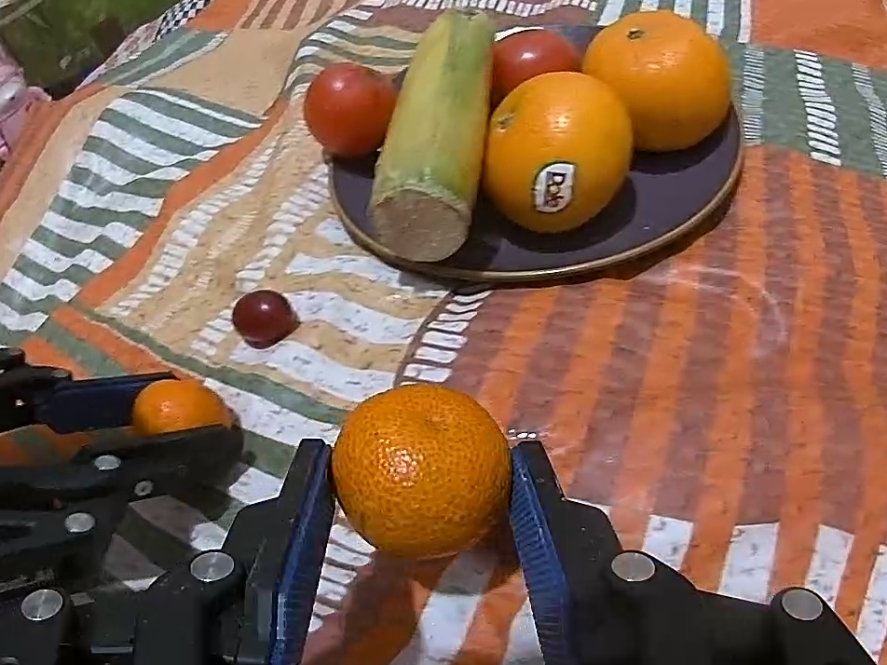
If the picture were gradually cropped from its left side, which of the small dark red fruit at (264, 318) or the orange at (419, 460) would survive longer?
(a) the orange (b) the small dark red fruit
Answer: a
Is it accurate to tell a viewer of this photo that the orange at (419, 460) sits on the left side of the small dark red fruit at (264, 318)?
(a) yes (b) no
Answer: b
Suppose a camera move to centre the dark round plate at (673, 196) is too small. Which side of centre will the dark round plate at (673, 196) still be on, left or right?
(a) left (b) right
Answer: b
If a photographer sorted just the orange at (419, 460) and the tomato at (347, 107) into near and far layers, would the tomato at (347, 107) go in the foreground or the background?
(a) the foreground (b) the background
Answer: b
A rope from the camera is just long enough to reach the tomato at (347, 107). Would it reach the orange at (419, 460) too?
(a) yes (b) no
Answer: a
